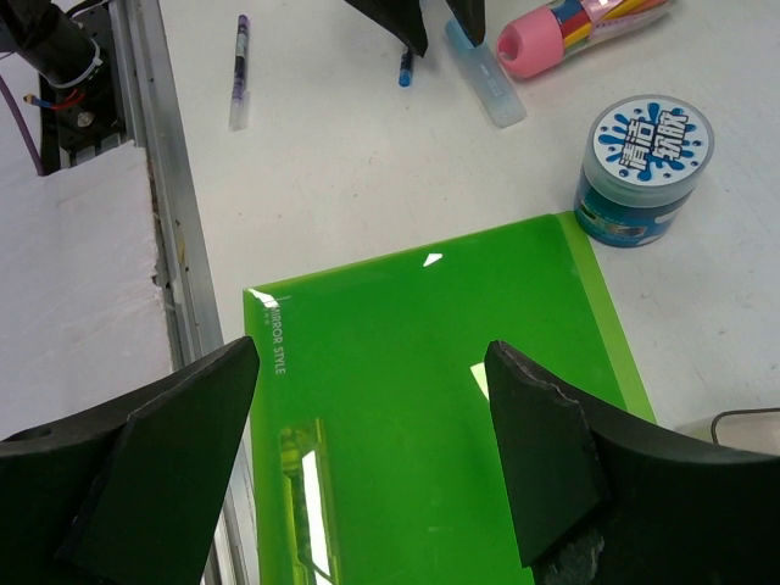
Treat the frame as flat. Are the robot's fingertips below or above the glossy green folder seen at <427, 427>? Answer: above
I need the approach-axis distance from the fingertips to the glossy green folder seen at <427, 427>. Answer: 0.046 m
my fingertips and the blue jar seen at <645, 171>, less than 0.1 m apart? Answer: no
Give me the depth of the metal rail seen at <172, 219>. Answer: 0.428 m
